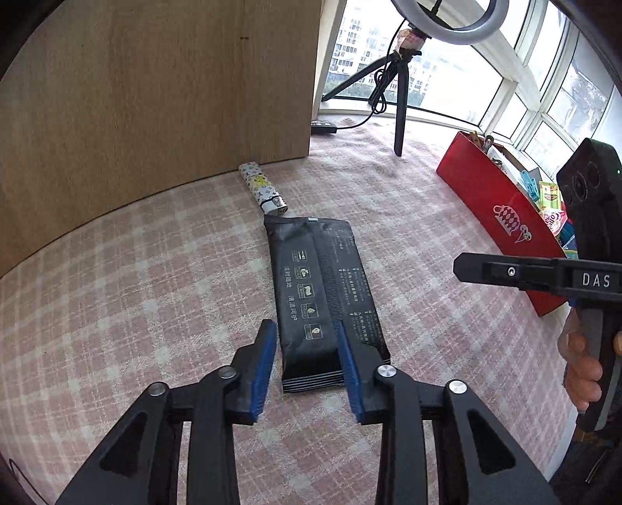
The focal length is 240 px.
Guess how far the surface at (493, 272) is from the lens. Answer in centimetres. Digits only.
11.2
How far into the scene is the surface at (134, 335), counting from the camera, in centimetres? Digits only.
13.6
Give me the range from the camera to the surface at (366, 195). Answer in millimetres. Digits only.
262
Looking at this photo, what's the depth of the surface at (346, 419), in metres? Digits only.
0.135
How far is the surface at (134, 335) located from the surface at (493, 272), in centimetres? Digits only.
24.5
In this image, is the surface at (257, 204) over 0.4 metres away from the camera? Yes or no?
No.
